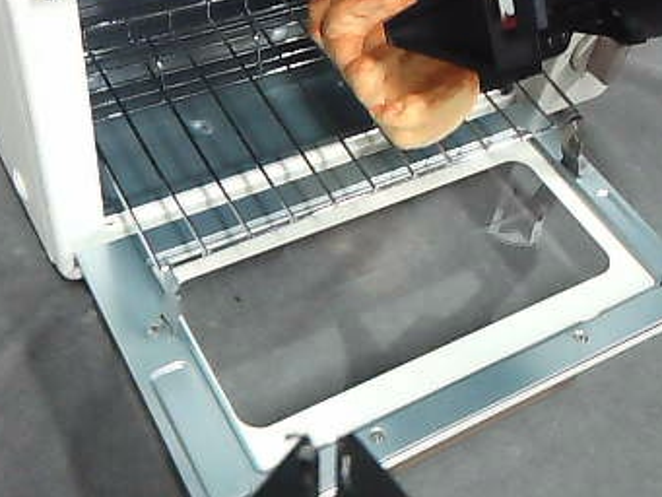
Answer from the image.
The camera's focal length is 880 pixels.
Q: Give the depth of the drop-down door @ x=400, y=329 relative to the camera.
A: Approx. 18.7 inches.
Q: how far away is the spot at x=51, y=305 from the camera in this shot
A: Approx. 17.9 inches.
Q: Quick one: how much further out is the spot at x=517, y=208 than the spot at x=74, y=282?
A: Approx. 2.9 inches.
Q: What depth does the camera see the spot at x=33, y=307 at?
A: Approx. 17.8 inches.
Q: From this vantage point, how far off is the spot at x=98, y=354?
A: Approx. 17.4 inches.
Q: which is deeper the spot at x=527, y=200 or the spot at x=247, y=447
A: The spot at x=527, y=200.
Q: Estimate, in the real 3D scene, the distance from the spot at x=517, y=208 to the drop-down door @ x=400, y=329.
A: Approx. 4.8 inches.
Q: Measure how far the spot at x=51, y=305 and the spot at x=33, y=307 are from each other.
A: Approx. 0.3 inches.
